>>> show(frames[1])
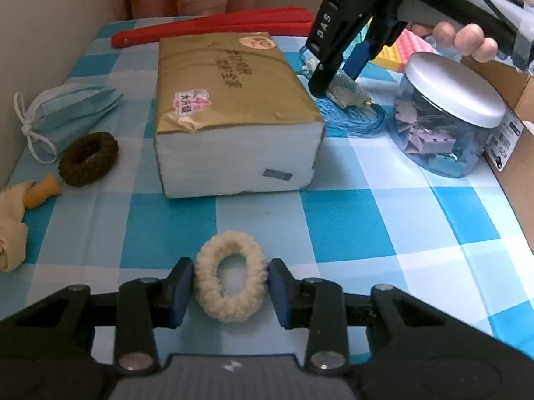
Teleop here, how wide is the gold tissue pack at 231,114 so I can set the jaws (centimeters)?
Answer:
9.2 cm
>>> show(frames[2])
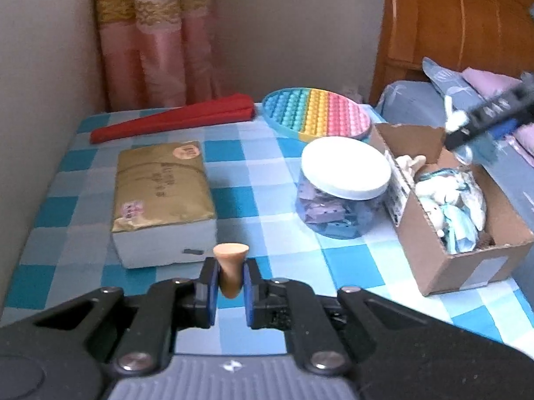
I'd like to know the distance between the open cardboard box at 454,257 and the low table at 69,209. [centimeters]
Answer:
42.2 cm
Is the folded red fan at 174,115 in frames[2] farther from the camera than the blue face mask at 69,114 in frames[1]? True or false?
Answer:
true
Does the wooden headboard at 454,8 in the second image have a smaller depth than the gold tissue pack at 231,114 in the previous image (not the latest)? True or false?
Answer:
false
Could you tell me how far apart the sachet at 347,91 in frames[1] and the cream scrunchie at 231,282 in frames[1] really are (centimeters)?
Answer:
21.5 cm
